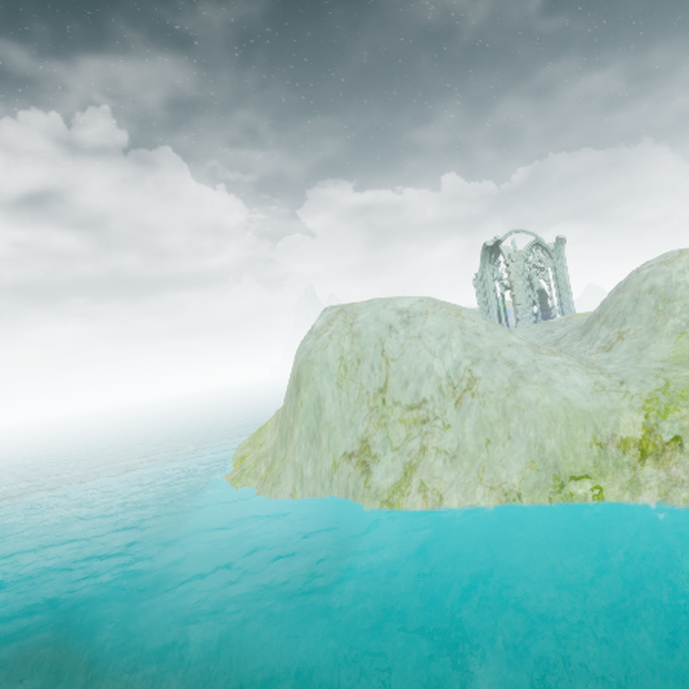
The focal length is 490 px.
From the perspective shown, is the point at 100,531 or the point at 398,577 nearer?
the point at 398,577

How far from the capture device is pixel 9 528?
39185 mm

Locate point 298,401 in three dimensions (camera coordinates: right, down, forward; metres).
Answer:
(-2.10, 2.84, 24.07)

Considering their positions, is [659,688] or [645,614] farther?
[645,614]

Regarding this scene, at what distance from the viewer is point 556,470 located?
52.4 ft

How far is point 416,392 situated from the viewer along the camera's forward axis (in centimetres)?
2082

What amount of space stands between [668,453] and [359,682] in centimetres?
1133

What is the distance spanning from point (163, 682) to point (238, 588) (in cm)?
365

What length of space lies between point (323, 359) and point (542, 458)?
36.5 ft

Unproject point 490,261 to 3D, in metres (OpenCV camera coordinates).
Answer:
(15.84, -8.72, 51.59)

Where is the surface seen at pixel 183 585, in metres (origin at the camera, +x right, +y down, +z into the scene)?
(-6.65, 10.22, 21.24)

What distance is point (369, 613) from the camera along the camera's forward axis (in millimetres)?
15143

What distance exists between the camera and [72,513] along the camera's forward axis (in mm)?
40242

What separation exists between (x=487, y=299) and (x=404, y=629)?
41.8 meters

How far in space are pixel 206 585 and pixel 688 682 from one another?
17.0 m

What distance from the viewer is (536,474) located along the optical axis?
16233 mm

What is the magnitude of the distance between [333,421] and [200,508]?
34.5 feet

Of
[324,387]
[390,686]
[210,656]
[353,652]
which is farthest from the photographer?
[324,387]

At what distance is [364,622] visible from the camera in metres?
14.9

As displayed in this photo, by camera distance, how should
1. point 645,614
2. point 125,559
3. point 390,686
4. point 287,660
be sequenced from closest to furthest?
1. point 645,614
2. point 390,686
3. point 287,660
4. point 125,559

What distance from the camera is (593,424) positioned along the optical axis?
1604 cm

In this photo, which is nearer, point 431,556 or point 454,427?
point 431,556

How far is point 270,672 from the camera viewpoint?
49.6ft
